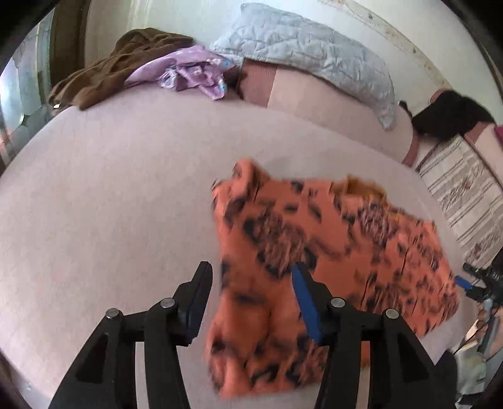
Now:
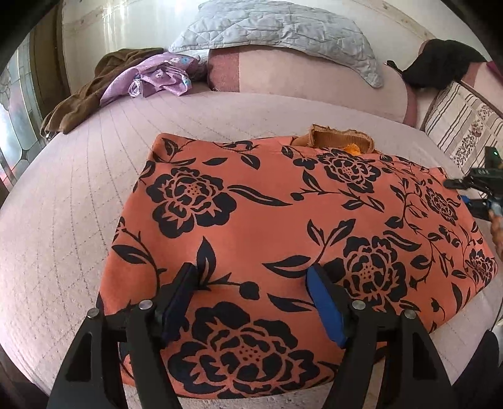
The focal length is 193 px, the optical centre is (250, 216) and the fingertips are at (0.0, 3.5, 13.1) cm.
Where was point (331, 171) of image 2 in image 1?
[361, 227]
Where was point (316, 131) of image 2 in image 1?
[350, 180]
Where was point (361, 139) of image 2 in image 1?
[377, 190]
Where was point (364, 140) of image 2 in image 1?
[379, 191]
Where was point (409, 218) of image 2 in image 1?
[407, 270]
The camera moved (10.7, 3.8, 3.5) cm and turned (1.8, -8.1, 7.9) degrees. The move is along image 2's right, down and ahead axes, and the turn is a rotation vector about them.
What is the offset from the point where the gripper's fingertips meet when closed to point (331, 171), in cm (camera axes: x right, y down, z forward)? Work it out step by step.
In image 1: (361, 227)
Lens distortion: too large to triangulate
Estimated depth ≈ 18.5 cm
Right of the camera ≈ 8.5 cm
Down from the camera ≈ -4.6 cm
From the fingertips = (right, down, depth) − fingertips = (8.5, -4.6, 18.5) − (0.0, 3.5, 13.1) = (8.5, -8.1, 5.4) cm
Between the fingers? no
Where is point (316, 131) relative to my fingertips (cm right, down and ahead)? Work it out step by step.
In image 1: (350, 180)
Lens distortion: too large to triangulate
Estimated depth ≈ 22.7 cm
Right of the camera ≈ 8.9 cm
Down from the camera ≈ -11.3 cm
From the fingertips = (right, down, depth) − fingertips = (8.9, -11.3, 22.7) − (0.0, 3.5, 13.1) = (8.9, -14.8, 9.6) cm
Between the fingers? no
